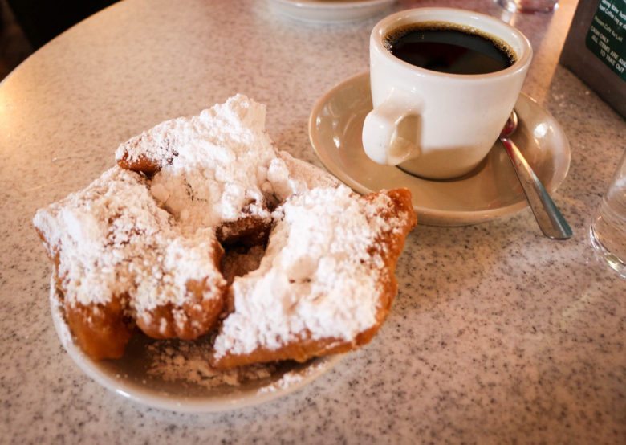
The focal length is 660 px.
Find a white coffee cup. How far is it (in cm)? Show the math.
Location: (440, 100)
Opposite edges: (377, 162), (510, 26)
Size in the image = √((510 - 377)² + (162 - 26)²) = 190 px
True size ≈ 11.3 cm
Distance from the camera = focal length × true size / size in the image = 660 × 11.3 / 190 = 39.3 cm
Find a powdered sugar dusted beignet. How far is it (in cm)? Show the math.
Location: (213, 169)
Opposite edges: (132, 138), (286, 196)
Size in the image = √((286 - 132)² + (196 - 138)²) = 165 px
True size ≈ 8.8 cm
Distance from the camera = focal length × true size / size in the image = 660 × 8.8 / 165 = 35.2 cm
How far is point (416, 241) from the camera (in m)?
0.400
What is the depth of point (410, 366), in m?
0.339
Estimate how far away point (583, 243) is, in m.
0.399
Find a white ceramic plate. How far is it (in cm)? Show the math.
Location: (180, 392)
Opposite edges: (69, 353), (324, 373)
Size in the image = √((324 - 69)² + (373 - 353)²) = 256 px
True size ≈ 11.6 cm
Distance from the camera = focal length × true size / size in the image = 660 × 11.6 / 256 = 29.9 cm
